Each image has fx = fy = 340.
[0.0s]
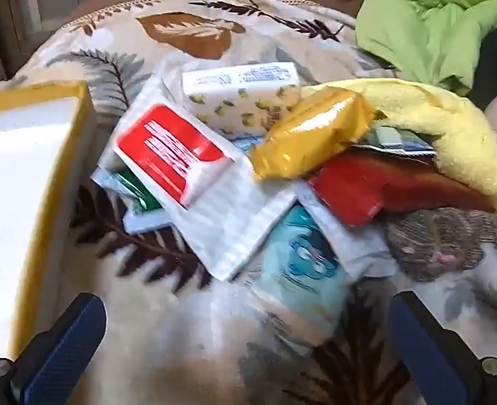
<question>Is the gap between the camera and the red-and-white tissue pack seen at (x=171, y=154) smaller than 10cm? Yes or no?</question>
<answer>No.</answer>
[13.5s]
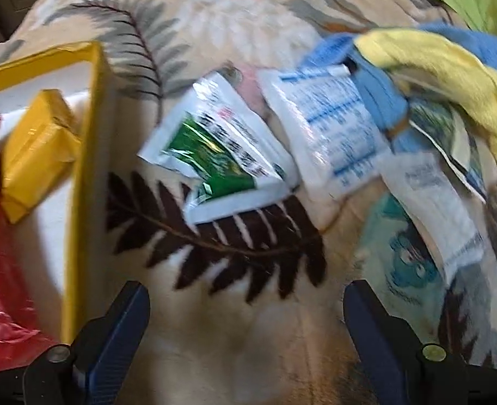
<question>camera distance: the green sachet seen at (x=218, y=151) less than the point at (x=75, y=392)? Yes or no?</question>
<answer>No.</answer>
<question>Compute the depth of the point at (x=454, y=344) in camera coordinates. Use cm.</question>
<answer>15</answer>
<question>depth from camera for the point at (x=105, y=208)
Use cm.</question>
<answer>18</answer>
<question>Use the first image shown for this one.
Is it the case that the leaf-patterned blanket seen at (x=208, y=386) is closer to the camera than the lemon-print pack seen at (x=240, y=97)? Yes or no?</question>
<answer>Yes.</answer>
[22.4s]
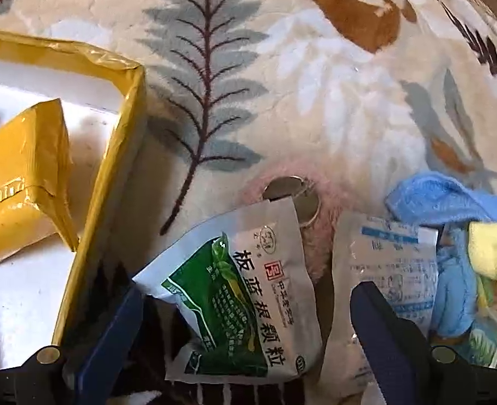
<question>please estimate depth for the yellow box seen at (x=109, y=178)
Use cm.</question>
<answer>10</answer>
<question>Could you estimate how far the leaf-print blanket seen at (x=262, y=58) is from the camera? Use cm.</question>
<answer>18</answer>
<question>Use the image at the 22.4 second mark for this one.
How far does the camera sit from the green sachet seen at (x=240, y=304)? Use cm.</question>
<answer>13</answer>
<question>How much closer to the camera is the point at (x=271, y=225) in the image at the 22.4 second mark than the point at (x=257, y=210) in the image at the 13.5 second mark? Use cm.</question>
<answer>5</answer>
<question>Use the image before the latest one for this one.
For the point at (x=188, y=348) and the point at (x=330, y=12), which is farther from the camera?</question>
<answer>point at (x=330, y=12)</answer>
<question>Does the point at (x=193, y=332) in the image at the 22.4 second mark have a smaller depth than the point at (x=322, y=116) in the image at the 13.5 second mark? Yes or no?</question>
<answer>Yes.</answer>
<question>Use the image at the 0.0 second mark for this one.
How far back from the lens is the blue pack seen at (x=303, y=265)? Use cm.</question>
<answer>18</answer>
